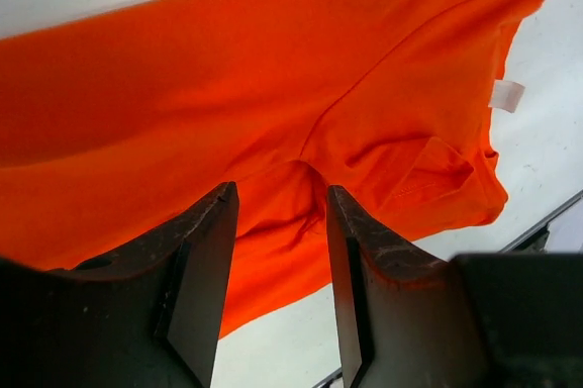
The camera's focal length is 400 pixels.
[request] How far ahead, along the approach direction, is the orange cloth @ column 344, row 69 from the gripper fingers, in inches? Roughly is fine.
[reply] roughly 4 inches
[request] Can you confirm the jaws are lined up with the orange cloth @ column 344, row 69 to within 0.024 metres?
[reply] no
